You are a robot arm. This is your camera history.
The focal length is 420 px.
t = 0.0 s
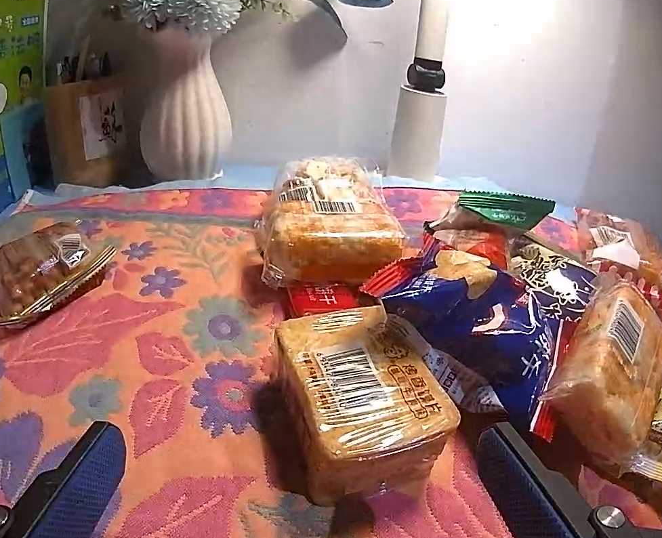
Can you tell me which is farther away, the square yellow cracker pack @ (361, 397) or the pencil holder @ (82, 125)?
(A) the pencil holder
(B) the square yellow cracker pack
A
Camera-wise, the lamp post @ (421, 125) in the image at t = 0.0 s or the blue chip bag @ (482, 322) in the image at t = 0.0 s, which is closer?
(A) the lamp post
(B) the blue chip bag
B
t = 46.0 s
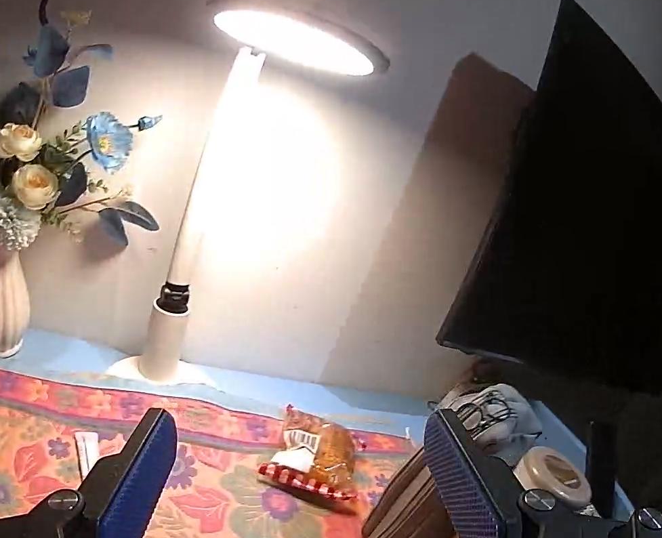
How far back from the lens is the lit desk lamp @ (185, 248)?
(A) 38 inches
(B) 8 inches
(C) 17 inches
C
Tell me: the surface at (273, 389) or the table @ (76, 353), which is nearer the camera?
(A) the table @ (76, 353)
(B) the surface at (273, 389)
A
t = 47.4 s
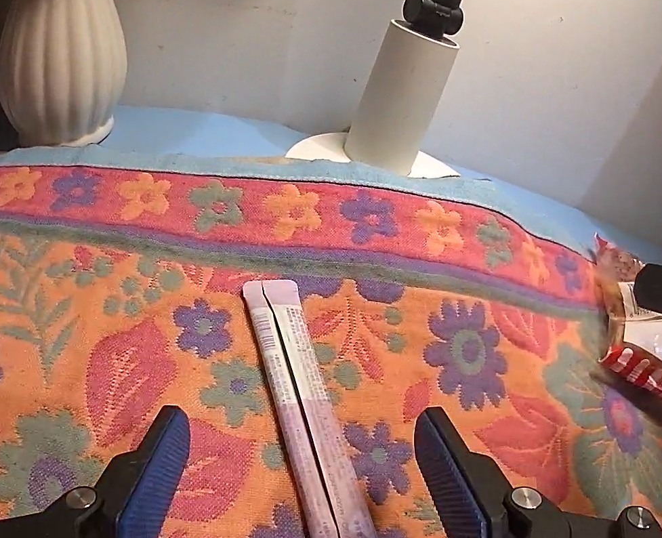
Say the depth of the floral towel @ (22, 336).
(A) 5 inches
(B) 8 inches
A
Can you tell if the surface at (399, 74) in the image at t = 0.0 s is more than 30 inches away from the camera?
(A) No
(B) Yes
A
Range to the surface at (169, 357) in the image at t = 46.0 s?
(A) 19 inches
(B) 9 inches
A
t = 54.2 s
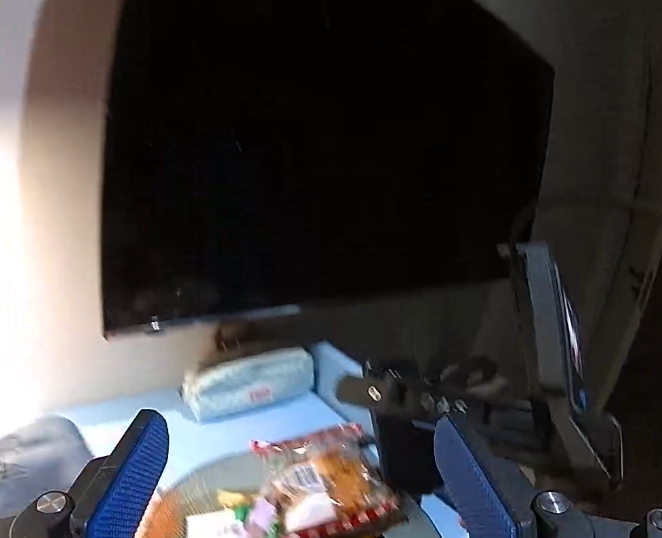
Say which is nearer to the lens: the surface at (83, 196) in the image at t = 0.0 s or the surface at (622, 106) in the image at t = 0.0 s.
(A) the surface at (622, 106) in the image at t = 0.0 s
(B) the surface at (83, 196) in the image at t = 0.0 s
B
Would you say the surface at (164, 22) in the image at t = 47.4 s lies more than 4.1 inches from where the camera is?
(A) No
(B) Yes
B
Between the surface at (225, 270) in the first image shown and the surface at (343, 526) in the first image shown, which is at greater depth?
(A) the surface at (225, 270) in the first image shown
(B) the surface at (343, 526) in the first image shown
A
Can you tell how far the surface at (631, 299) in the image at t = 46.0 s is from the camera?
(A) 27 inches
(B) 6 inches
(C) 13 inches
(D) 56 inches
A
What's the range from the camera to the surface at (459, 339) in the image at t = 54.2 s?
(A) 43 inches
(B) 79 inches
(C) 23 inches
A
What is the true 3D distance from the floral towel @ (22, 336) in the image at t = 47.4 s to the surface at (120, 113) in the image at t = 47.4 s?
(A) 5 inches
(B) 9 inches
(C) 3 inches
B
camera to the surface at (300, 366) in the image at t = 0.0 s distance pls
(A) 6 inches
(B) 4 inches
A
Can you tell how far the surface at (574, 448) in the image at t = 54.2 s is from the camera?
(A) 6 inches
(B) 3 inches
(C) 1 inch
A
